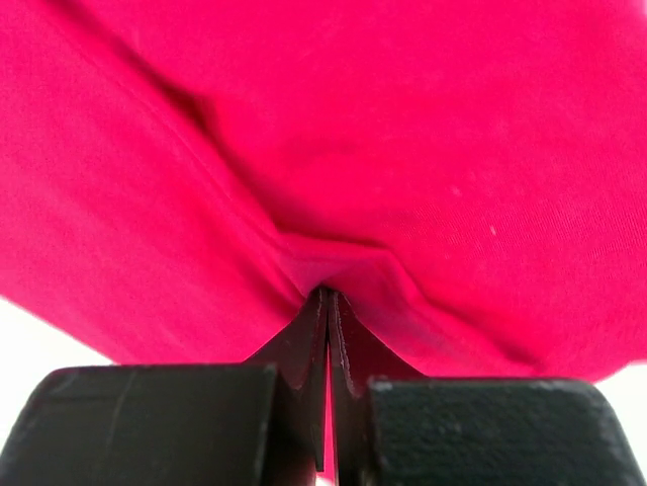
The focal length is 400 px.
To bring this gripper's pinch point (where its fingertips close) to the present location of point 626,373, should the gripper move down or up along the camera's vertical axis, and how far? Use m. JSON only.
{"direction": "down", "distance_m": 0.033}

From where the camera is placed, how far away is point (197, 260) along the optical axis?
137 millimetres

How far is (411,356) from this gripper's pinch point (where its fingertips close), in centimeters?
3.9

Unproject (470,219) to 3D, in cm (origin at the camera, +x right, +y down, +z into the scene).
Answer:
(4.3, -0.9, 12.3)

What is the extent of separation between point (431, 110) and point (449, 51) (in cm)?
1.5

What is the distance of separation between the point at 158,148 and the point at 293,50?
0.051m

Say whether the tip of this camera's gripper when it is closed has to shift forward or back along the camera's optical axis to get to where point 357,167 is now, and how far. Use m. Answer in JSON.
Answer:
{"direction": "back", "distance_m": 0.032}

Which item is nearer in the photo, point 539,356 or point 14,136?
point 14,136

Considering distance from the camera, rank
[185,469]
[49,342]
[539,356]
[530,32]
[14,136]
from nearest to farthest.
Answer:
1. [185,469]
2. [530,32]
3. [14,136]
4. [539,356]
5. [49,342]

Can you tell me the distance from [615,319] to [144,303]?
0.562ft

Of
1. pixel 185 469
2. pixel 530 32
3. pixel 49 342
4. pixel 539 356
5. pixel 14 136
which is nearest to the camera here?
pixel 185 469

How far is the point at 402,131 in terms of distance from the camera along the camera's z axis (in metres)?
0.112

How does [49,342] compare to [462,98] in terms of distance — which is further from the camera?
[49,342]

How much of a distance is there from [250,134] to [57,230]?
0.263ft

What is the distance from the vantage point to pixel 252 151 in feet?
0.384

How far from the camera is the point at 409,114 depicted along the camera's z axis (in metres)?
0.109

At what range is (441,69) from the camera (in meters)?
0.104

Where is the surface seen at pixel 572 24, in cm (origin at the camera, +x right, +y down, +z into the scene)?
(6.0, -5.6, 9.8)

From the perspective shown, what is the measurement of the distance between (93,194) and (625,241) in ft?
0.566

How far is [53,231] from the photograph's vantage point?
0.138 metres

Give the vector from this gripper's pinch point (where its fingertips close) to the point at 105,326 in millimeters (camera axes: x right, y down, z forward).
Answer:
(-90, 13, 10)

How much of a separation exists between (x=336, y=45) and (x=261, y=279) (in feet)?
0.258

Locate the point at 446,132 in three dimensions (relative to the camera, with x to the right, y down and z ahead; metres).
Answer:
(0.032, -0.033, 0.112)

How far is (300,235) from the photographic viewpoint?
130mm

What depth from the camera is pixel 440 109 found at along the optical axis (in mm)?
109

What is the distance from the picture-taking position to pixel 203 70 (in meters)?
0.107
